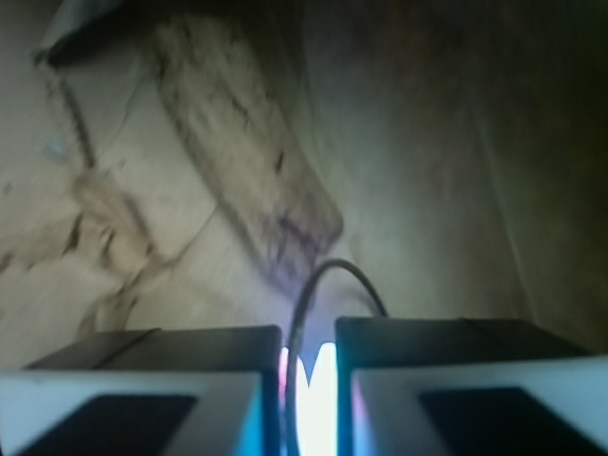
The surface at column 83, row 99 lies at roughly 7 cm from the camera.
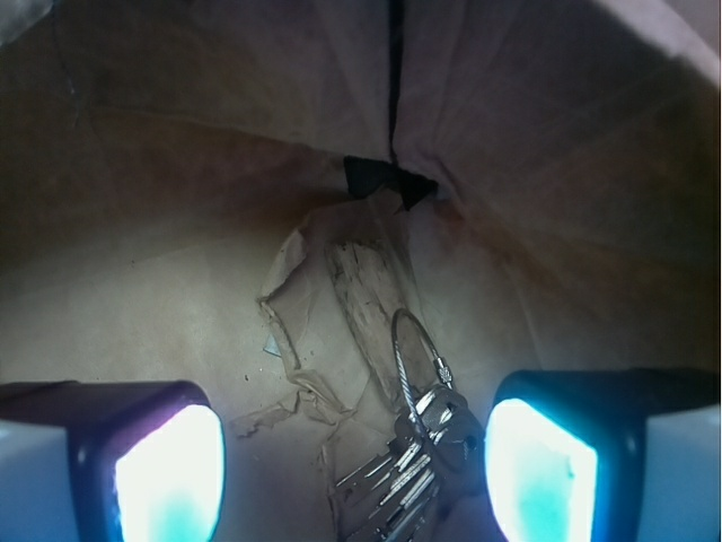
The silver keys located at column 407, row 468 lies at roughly 12 cm from the camera.
